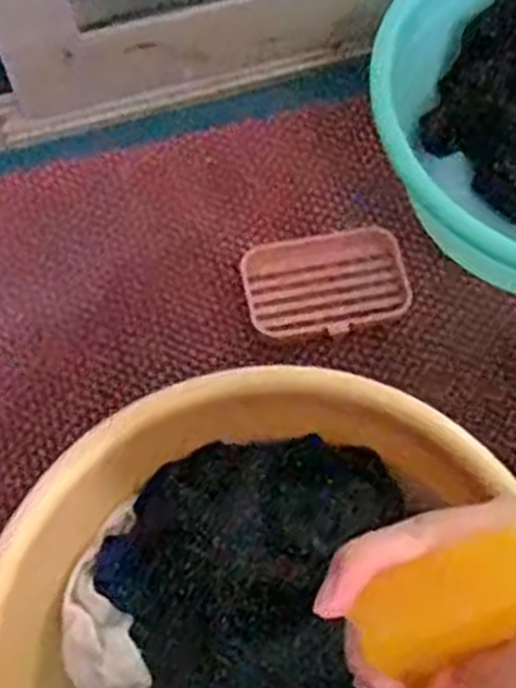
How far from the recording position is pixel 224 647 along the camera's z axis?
618mm

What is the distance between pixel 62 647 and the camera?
24.25 inches

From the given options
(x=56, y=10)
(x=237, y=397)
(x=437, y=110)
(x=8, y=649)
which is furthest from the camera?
(x=437, y=110)

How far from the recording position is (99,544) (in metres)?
0.639

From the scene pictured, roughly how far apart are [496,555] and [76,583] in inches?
16.19

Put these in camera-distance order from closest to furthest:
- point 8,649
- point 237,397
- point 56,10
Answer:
point 8,649, point 237,397, point 56,10

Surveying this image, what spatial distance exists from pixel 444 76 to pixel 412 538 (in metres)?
0.608

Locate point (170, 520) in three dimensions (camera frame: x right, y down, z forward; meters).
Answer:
(-0.059, 0.122, 0.649)

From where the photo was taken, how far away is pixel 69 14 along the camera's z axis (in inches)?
29.02

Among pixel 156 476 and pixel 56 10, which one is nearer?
pixel 156 476

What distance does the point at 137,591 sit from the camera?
0.629m

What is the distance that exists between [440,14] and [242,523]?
456 millimetres

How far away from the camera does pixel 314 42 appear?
80.6cm

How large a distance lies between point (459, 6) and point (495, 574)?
62.3 centimetres

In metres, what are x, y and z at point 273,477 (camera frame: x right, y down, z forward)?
(0.012, 0.094, 0.656)

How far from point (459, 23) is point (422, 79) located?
0.056m

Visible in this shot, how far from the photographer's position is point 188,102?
0.837 m

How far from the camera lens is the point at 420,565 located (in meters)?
0.278

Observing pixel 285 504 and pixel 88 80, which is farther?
pixel 88 80

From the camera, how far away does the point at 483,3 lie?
777 millimetres

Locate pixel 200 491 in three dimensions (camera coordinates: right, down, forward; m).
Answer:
(-0.039, 0.103, 0.656)

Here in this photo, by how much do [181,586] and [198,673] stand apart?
5.7 centimetres
